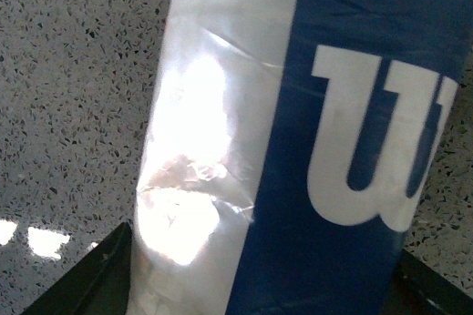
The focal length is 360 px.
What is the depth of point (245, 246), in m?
0.072
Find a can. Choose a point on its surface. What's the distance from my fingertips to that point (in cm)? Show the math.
Where the fingertips would meet: pixel (237, 236), depth ≈ 10.0 cm
Can: pixel (316, 45), depth ≈ 6.4 cm
Forward = object depth - fingertip depth = 6.4 - 10.0 = -3.6 cm
Right of the fingertips ≈ 1.1 cm
Down from the fingertips ≈ -4.2 cm
Total distance = √(forward² + right² + down²) = √((-3.6)² + 1.1² + (-4.2)²) = 5.6 cm
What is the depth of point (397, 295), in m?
0.077
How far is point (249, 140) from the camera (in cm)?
7.1
